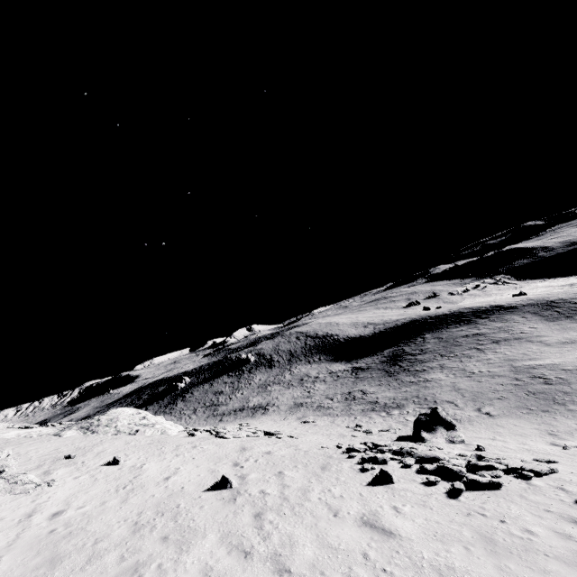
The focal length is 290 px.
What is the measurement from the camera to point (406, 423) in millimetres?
27516

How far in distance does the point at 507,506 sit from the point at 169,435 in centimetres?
2336

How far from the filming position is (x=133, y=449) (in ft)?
61.8

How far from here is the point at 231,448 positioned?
1886 cm

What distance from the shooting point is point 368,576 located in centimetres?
686

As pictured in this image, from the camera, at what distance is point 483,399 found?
91.5ft

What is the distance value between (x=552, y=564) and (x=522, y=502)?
11.0 ft

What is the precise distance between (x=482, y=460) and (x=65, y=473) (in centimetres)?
2043

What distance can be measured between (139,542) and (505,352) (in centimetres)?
4707

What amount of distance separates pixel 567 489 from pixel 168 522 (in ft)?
45.8

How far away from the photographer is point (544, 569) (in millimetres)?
6574

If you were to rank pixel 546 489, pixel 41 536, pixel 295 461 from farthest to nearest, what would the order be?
1. pixel 295 461
2. pixel 546 489
3. pixel 41 536

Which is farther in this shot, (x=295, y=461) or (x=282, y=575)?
(x=295, y=461)

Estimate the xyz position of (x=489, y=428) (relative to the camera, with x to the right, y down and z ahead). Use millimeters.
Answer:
(15540, 10812, 22250)

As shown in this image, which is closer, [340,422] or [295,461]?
[295,461]

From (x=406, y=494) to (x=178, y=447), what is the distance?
14.7m

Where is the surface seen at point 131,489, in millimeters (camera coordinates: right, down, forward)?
(-6825, 8741, 12516)

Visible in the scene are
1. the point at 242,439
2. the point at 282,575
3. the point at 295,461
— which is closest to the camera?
the point at 282,575

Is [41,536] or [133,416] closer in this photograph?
[41,536]

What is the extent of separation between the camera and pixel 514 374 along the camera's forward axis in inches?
1228

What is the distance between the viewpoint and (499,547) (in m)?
7.42

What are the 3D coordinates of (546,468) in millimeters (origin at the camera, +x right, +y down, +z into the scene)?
(10849, 7554, 12117)

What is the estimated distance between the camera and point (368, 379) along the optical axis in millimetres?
53156
